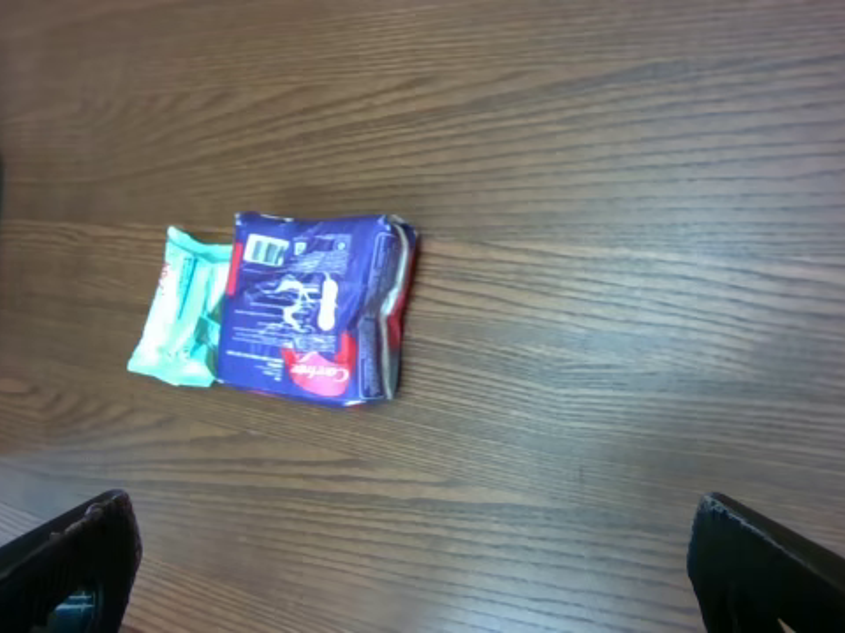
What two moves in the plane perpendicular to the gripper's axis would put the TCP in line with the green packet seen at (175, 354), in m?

Left: 0.19 meters / down: 0.14 meters

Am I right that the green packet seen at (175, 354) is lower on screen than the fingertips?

No

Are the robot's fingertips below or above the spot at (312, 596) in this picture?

Above

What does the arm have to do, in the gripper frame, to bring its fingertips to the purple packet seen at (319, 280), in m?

Left: 0.06 meters / down: 0.06 meters / forward: 0.27 meters

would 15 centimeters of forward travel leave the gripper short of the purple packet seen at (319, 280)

Yes

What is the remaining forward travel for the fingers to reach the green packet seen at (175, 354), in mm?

Roughly 321 millimeters

